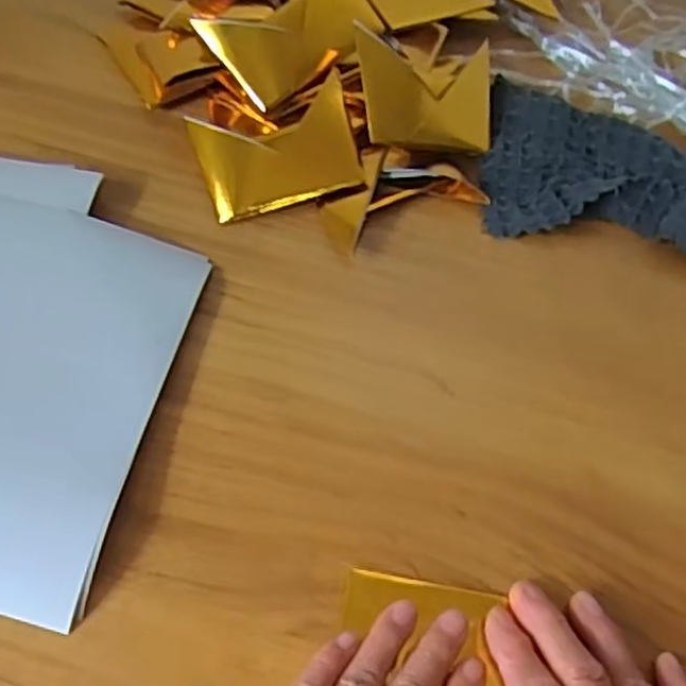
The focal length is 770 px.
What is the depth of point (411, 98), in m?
0.472
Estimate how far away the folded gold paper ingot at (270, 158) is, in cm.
48.0
